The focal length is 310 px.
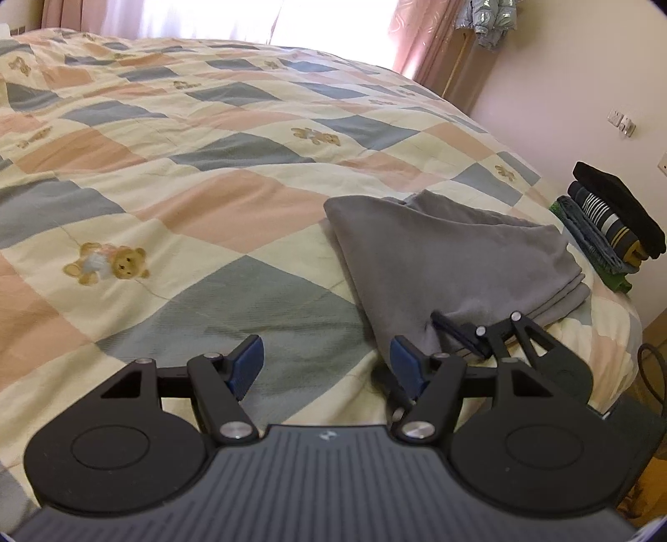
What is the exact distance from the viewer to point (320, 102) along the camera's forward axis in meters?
0.610

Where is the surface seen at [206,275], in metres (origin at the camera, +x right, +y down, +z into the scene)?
(-0.093, 0.007, 0.220)

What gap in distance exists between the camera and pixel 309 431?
2.38 inches

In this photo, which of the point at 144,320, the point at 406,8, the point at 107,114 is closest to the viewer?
the point at 144,320

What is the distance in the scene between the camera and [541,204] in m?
0.617

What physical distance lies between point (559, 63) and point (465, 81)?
83.4 cm

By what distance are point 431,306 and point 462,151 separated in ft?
1.567

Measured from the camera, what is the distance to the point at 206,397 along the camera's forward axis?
0.233ft

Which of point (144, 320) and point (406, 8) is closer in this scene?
point (144, 320)

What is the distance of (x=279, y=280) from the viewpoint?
231 mm

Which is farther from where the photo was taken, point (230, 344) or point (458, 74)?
point (458, 74)

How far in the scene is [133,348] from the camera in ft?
0.547

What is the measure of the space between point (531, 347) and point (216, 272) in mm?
228

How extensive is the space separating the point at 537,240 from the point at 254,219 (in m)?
0.397

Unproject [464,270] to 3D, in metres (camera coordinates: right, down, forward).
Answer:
(0.137, 0.004, 0.296)

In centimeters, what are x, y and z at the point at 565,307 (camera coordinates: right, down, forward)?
(32.9, 5.7, 33.9)

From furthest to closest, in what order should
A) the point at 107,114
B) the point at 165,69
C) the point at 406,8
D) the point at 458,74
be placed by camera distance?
the point at 458,74
the point at 406,8
the point at 165,69
the point at 107,114

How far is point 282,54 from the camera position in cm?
89.1

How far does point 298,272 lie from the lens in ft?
0.791

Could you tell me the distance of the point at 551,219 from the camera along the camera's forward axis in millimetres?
553

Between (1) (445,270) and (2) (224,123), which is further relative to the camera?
(2) (224,123)

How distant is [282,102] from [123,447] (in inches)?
24.65

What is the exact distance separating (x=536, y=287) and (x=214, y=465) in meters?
0.398
